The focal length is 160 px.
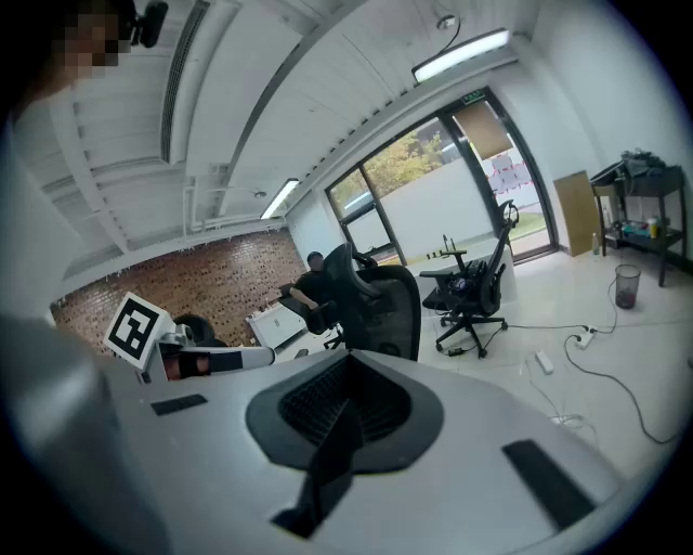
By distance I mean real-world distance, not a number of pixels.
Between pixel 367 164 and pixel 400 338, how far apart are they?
3103mm

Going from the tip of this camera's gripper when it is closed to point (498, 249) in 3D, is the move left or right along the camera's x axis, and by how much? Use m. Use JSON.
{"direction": "right", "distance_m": 0.915}

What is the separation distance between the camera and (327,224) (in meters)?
3.234

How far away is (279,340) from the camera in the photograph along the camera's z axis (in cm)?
278.1

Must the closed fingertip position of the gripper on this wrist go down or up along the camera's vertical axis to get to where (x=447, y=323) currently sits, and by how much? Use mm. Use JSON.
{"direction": "down", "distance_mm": 470}

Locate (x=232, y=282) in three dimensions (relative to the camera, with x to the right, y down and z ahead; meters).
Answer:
(-2.323, 0.192, 2.816)

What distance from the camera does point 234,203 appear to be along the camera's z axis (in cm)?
260.8

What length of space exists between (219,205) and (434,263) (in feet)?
11.585

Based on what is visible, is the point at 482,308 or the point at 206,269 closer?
the point at 482,308

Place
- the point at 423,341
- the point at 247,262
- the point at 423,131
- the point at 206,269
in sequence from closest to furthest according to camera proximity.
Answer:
the point at 423,341 < the point at 423,131 < the point at 206,269 < the point at 247,262

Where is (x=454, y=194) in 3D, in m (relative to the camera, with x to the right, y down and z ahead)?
(1.540, -1.157, 2.054)

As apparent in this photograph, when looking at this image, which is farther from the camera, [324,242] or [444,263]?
[324,242]

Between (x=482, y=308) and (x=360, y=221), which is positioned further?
(x=360, y=221)

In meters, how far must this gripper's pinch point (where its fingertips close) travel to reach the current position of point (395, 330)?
0.360

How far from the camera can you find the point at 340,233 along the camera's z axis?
3.309m

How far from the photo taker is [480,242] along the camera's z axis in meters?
1.997

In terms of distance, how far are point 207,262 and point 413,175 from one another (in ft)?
13.087

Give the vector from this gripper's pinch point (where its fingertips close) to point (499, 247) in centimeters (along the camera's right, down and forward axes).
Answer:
(91.6, -20.5, 68.0)

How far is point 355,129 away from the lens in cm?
211.5

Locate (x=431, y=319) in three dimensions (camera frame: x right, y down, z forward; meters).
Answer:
(0.922, 0.529, 1.712)

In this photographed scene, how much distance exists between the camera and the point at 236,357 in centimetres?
13.7

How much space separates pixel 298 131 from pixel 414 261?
2691 mm

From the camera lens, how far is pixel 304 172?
2.833 meters

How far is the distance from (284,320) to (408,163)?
11.609 feet

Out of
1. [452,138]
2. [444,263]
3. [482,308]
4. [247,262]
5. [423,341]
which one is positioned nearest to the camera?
[482,308]

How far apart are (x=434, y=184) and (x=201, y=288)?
4.334 meters

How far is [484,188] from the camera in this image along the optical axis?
1.765 m
